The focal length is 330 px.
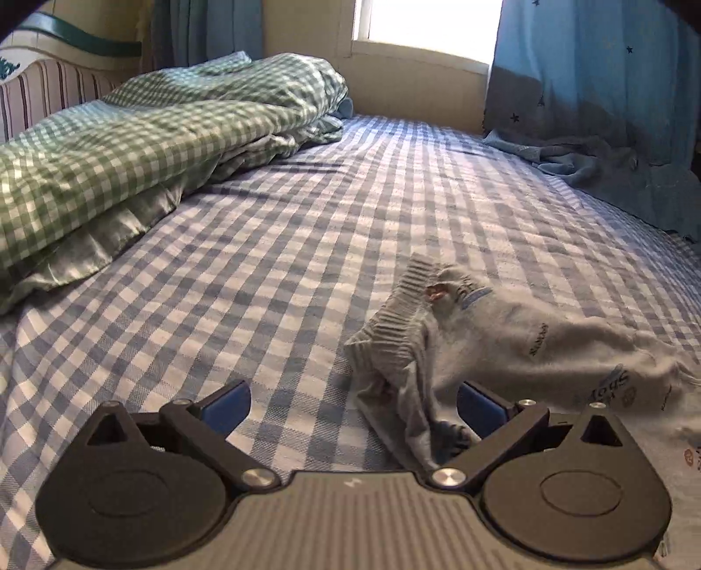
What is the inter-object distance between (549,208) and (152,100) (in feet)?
2.74

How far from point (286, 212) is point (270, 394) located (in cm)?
24.2

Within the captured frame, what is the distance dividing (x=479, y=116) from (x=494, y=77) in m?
0.17

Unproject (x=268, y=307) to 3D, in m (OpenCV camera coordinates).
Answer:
(-0.065, 0.002, 0.239)

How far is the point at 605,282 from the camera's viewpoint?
0.32 m

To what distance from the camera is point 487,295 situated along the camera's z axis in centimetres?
20.6

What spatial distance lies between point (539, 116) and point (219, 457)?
1.31 meters

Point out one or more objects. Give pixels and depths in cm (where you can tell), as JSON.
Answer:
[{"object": "blue checked bed sheet", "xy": [284, 246], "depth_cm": 30.6}, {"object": "striped headboard", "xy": [47, 92]}, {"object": "bunched green checked blanket", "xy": [153, 145], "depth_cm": 29.2}]

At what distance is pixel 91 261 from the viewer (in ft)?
0.82

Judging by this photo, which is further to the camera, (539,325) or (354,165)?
(354,165)

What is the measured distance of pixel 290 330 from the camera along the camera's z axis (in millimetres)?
223

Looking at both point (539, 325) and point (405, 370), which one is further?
point (539, 325)

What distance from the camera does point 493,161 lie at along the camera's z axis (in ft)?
2.28

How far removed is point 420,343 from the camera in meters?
0.17

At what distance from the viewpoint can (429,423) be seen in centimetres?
15.5

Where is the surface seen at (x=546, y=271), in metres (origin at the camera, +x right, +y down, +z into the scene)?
(0.215, -0.037, 0.319)

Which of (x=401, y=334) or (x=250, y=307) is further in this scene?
(x=250, y=307)

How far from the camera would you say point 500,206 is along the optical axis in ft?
1.47
